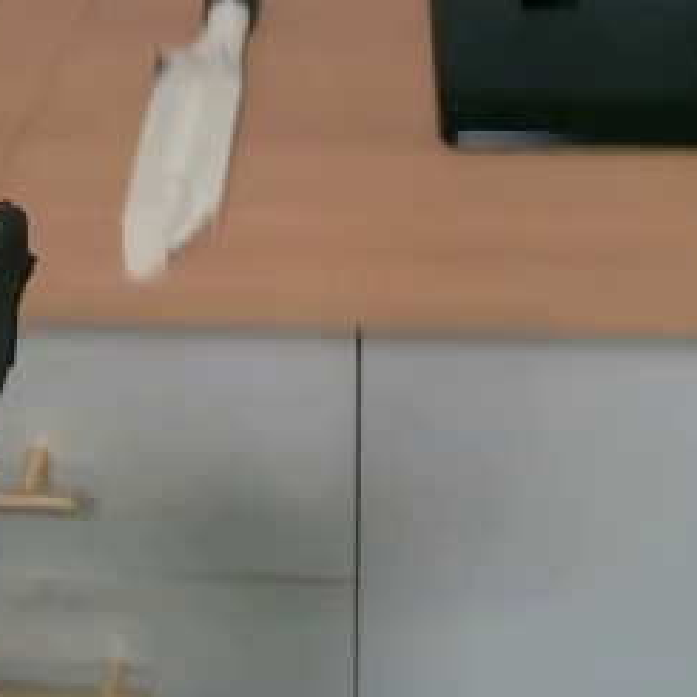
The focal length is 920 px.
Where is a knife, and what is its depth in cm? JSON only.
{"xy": [186, 146], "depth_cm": 41.5}
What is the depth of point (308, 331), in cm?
38.5
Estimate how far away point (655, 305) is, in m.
0.368
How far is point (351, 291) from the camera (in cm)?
37.3
